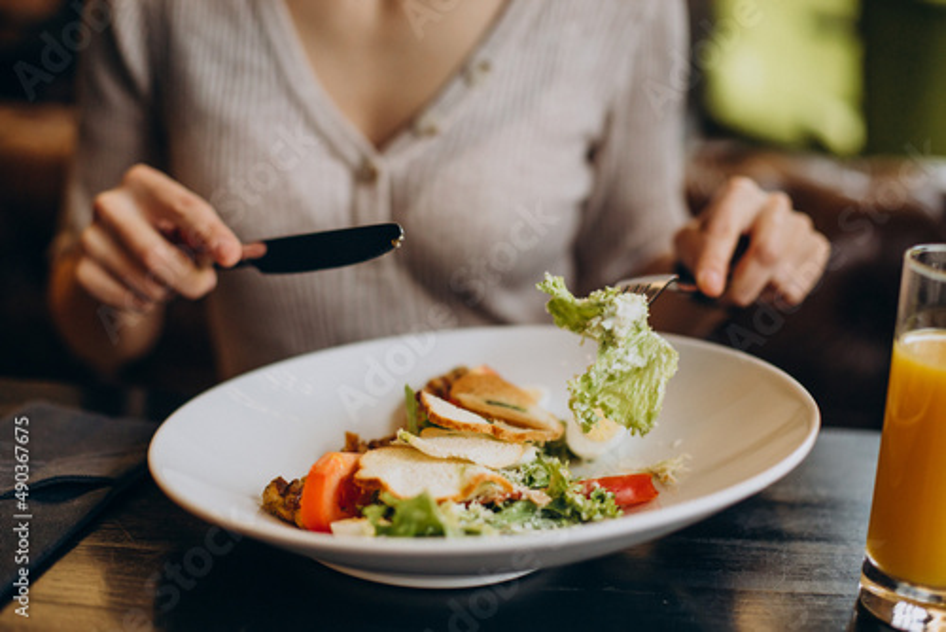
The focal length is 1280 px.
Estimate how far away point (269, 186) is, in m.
0.808
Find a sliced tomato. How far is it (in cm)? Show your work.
Position in the image: (330, 491)
Edge pixels: (313, 530), (347, 453)
Size in the image = sqrt((347 - 313)^2 + (530 - 453)^2) = 84 px
Real size ≈ 3.4 cm
Depth = focal length * real size / size in the image = 1280 * 3.4 / 84 = 51.8 cm
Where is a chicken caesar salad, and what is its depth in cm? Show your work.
Position in the image: (502, 441)
Edge pixels: (286, 521), (676, 366)
Size in the image = sqrt((676 - 286)^2 + (521 - 366)^2) = 420 px
Real size ≈ 17.7 cm
Depth = focal length * real size / size in the image = 1280 * 17.7 / 420 = 53.9 cm
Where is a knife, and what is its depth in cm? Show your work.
Position in the image: (322, 248)
Edge pixels: (235, 265), (403, 237)
Size in the image = sqrt((403 - 235)^2 + (265 - 237)^2) = 170 px
Real size ≈ 8.2 cm
Depth = focal length * real size / size in the image = 1280 * 8.2 / 170 = 61.7 cm
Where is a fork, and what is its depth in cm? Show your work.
Position in the image: (655, 286)
Edge pixels: (615, 286), (695, 286)
Size in the image = 695 - 615 = 80 px
Real size ≈ 3.7 cm
Depth = focal length * real size / size in the image = 1280 * 3.7 / 80 = 59.2 cm
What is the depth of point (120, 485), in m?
0.582
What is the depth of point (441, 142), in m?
0.812
